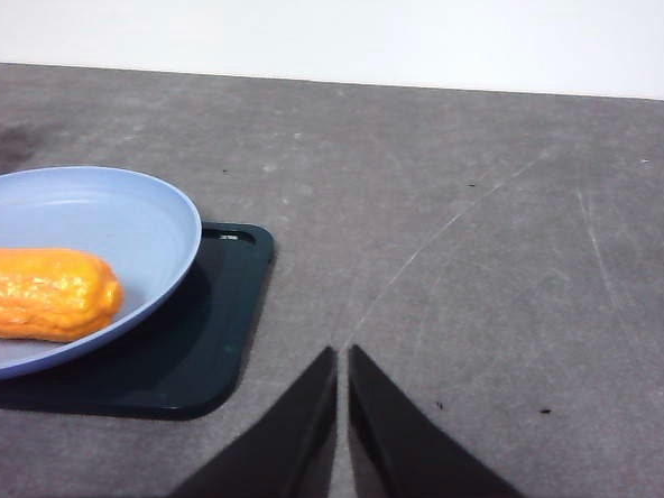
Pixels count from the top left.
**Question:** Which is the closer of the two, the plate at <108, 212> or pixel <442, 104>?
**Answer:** the plate at <108, 212>

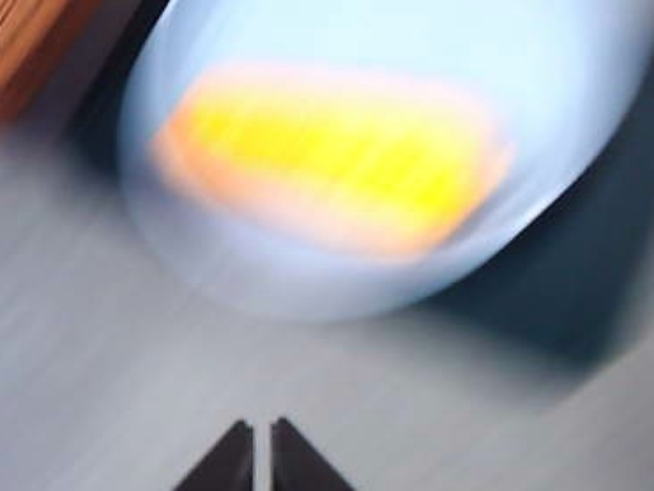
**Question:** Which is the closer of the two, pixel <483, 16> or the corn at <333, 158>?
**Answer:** the corn at <333, 158>

